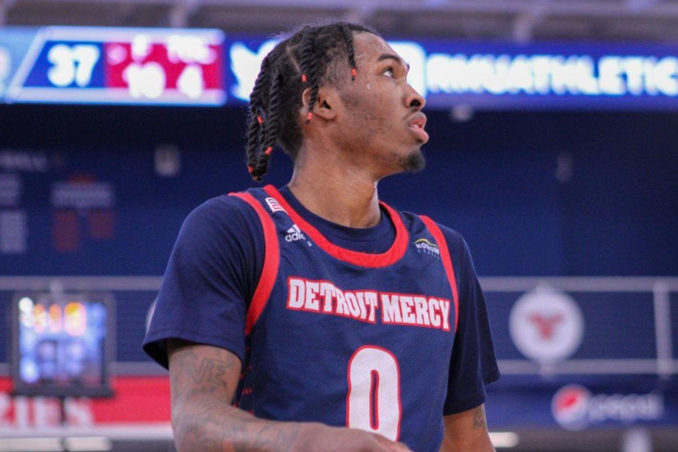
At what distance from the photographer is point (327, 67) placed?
4.54 metres

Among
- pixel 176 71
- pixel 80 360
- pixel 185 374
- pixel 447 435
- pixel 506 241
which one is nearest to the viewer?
pixel 185 374

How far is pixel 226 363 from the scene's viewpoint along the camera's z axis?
3.70 metres

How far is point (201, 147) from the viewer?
23411 millimetres

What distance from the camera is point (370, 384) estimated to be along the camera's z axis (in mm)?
3909

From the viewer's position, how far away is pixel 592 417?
65.8 ft

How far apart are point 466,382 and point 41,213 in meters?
17.9

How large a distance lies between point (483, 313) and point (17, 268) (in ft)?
58.4

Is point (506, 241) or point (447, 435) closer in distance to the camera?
point (447, 435)

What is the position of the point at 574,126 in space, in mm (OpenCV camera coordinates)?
(2497, -1058, 24562)

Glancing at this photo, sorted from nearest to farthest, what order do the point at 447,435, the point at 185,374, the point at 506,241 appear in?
the point at 185,374 < the point at 447,435 < the point at 506,241

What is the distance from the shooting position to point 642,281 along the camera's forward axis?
878 inches

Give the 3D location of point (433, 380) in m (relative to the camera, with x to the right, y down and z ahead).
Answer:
(0.17, 0.27, 4.12)

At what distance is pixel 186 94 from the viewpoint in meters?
20.0

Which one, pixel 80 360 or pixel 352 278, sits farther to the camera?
pixel 80 360

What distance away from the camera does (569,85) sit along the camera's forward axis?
69.2ft

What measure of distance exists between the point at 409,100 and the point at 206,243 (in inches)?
29.0

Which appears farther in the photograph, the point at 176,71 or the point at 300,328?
the point at 176,71

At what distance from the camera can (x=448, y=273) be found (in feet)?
14.5

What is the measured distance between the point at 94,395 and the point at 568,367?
7.86 metres

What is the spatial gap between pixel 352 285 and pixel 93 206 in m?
18.4

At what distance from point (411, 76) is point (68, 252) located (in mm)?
4090

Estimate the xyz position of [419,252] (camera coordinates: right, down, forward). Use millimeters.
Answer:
(152, 50, 4355)
